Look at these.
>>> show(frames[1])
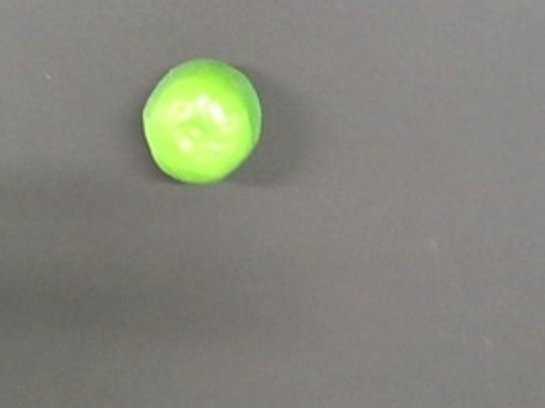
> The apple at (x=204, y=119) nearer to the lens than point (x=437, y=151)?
yes
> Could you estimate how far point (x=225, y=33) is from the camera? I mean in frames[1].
Estimated at 52.9 cm.
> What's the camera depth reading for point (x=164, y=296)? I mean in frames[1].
Around 58.1 cm.
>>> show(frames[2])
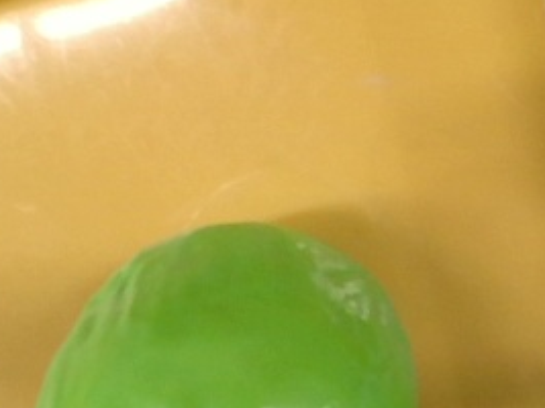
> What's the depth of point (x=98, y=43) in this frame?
Close to 18.9 cm.
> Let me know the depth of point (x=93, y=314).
Roughly 14.5 cm from the viewpoint.
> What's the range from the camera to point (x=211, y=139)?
About 19.0 cm.
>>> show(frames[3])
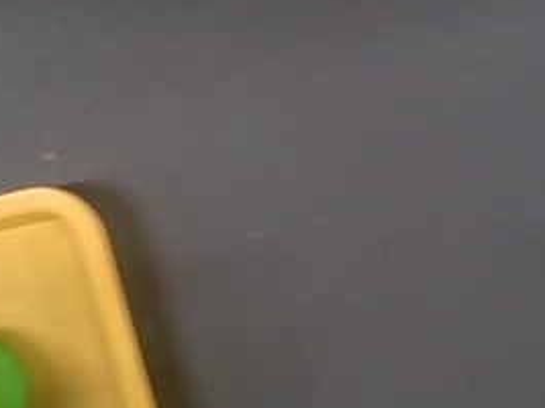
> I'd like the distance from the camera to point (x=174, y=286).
It's roughly 48.4 cm from the lens.
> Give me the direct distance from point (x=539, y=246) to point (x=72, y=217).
That's roughly 26.9 cm.
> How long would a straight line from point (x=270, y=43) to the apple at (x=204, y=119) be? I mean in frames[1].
About 9.0 cm, straight-line.
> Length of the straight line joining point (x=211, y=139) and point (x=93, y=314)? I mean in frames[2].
My estimate is 6.0 cm.
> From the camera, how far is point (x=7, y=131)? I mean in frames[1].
55.0 cm from the camera.
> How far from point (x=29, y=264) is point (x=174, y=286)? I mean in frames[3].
My estimate is 9.2 cm.
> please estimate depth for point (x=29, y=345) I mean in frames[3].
Close to 50.1 cm.
